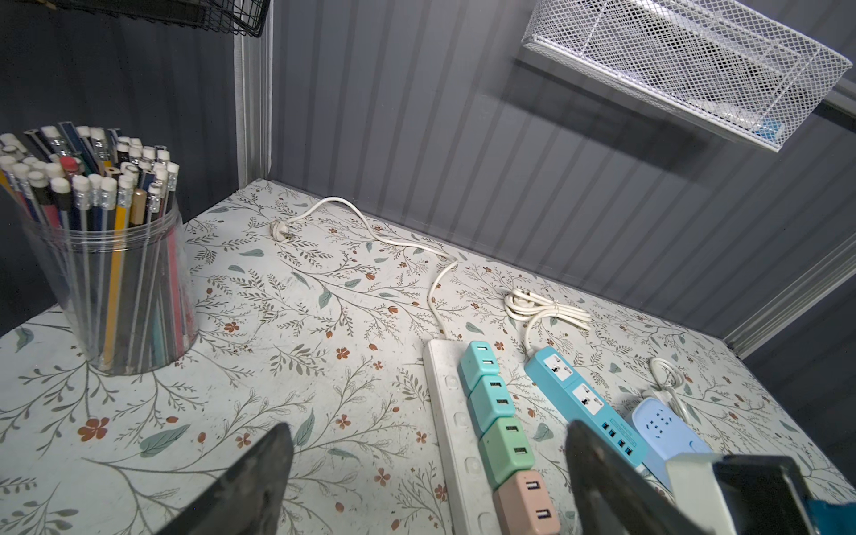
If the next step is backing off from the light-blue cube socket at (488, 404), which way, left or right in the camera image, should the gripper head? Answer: Left.
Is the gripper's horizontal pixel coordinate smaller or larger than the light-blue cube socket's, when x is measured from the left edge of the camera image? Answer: Smaller.
